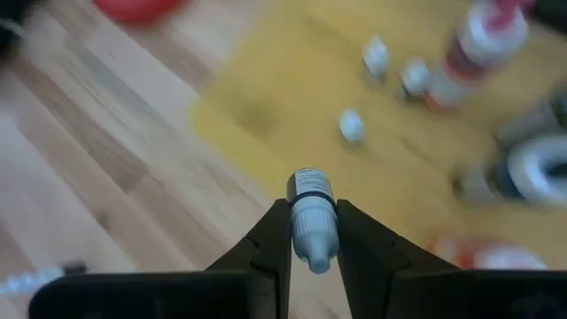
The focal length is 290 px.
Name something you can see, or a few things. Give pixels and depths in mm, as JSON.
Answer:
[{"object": "small white-capped food coloring bottle", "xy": [311, 213], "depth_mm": 96}]

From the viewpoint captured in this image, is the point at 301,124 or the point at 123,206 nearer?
the point at 301,124

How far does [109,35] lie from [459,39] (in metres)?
0.365

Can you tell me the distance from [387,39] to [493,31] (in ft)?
0.405

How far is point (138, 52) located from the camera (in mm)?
327

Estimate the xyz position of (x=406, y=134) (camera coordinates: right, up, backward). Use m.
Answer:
(0.105, 0.024, -0.247)

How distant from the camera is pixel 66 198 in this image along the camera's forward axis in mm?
318

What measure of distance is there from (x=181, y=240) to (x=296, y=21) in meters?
0.244

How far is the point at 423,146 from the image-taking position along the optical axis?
0.795 feet

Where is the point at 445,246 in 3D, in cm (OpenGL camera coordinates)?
(11.3, -6.0, -20.1)

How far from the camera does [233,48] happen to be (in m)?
0.299

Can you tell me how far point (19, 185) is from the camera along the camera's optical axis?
0.337 metres

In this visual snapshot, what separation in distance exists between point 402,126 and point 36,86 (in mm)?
429

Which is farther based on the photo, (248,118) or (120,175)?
(120,175)

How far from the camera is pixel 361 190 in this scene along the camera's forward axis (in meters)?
0.248

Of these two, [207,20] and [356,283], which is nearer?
[356,283]

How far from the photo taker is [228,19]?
0.306 metres

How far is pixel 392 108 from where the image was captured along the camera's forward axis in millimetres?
253
